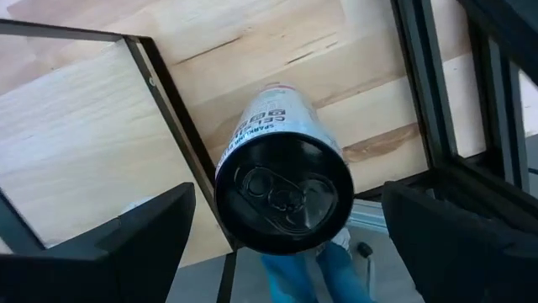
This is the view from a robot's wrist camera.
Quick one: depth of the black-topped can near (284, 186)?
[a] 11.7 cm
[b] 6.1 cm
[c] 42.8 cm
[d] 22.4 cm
a
